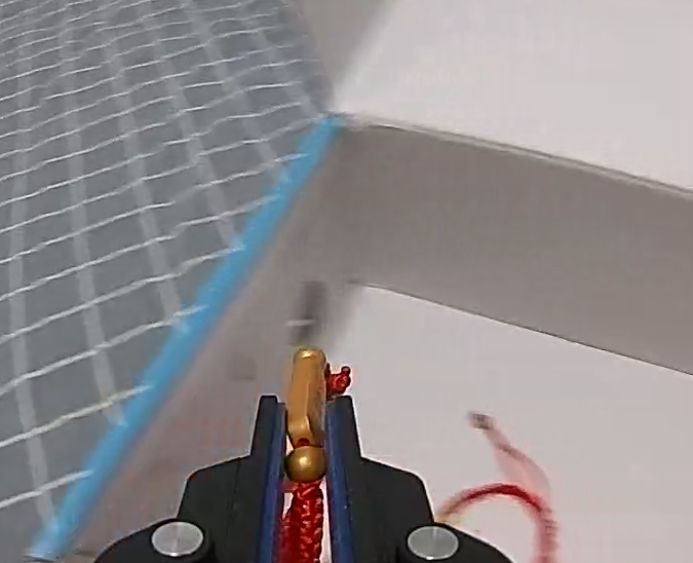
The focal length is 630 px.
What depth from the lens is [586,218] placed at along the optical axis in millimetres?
268

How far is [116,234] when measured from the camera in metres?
0.408

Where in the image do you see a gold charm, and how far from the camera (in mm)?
(308, 415), 112 mm

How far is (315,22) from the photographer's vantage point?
0.253m

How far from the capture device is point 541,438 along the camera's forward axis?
0.299 m

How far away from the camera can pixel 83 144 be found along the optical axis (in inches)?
19.40

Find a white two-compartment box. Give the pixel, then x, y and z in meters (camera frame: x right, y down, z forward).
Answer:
[603,209], at (0.113, -0.031, 0.260)

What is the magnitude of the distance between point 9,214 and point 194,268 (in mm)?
175

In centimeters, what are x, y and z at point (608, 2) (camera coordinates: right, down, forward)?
(14.4, -15.0, 29.9)

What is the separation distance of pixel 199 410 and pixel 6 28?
26.74 inches

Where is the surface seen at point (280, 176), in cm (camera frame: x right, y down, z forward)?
(-4.6, -7.5, 44.3)

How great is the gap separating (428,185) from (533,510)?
16.1 cm

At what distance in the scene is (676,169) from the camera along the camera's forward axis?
24.2 centimetres

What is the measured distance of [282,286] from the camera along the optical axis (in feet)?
0.901

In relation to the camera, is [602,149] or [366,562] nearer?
[366,562]

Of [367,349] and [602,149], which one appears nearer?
[602,149]

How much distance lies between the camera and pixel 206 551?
0.234ft

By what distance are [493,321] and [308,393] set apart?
0.245 m

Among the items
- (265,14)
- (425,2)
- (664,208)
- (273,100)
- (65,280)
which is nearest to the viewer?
(664,208)
